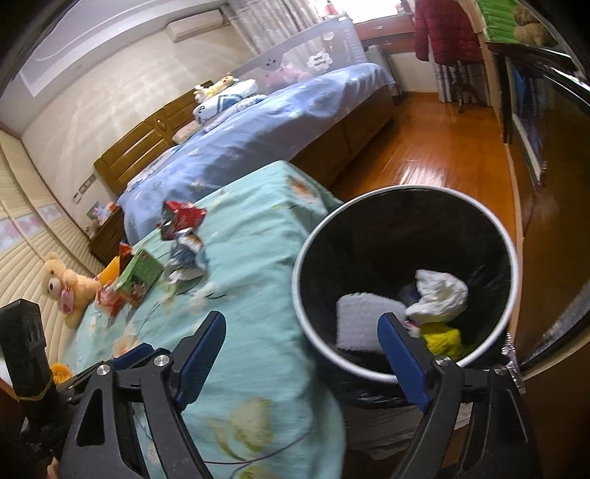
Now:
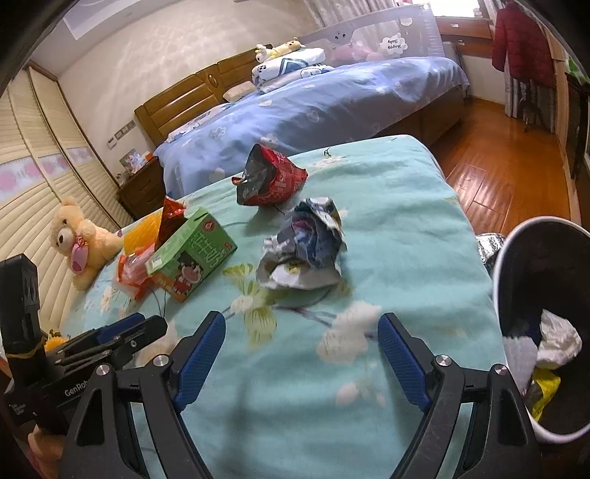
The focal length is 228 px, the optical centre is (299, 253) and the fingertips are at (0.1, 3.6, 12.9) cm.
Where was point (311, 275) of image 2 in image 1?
[188, 272]
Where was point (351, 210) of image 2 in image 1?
[219, 230]
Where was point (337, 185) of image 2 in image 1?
[219, 215]
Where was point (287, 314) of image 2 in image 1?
[180, 296]
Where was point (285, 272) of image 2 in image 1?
[176, 273]
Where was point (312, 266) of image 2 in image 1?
[188, 268]
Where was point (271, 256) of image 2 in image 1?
[169, 267]
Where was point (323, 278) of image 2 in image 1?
[195, 273]
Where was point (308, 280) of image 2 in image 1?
[187, 275]
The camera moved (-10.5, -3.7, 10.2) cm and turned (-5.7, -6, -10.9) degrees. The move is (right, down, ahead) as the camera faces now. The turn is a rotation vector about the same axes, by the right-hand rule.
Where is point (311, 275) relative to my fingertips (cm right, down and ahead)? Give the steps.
Match in image 1: (188, 272)
Lens distortion: too large to triangulate
Depth: about 13.7 cm
Right of the camera = (x - centre x) * depth / focal length = (311 - 299) * 13.7 / 228 = 0.7 cm
Down from the camera = (y - centre y) * depth / focal length = (275 - 253) * 13.7 / 228 = 1.3 cm
From the fingertips = (right, down, depth) - fingertips = (0.7, 1.3, 13.7) - (0.1, 3.6, 12.9) = (0.6, -2.3, 0.8) cm
Would the fingertips close on that exact spot? no
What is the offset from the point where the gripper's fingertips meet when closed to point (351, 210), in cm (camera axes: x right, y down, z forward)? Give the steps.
Match in image 1: (219, 230)
Lens distortion: small
Without the rotation = (219, 230) rotated by (5.7, 6, 10.9) degrees = (251, 196)
Disparity in x = 251 - 351 = -100 px
Pixels from centre = 251 - 299 = -48 px
Depth = (focal length * move right - pixels from centre * move ahead) / disparity = (228 * (-10.5) - (-48) * 10.2) / (-100) = (-2394 - (-489.6)) / (-100) = -1904.4 / (-100) = 19.0 cm
Right of the camera: about 4.5 cm
Down from the camera: about -3.8 cm
From the fingertips = (right, down, depth) - fingertips = (4.5, -3.8, 19.0) - (0.1, 3.6, 12.9) = (4.4, -7.4, 6.1) cm
Would the fingertips close on that exact spot? no
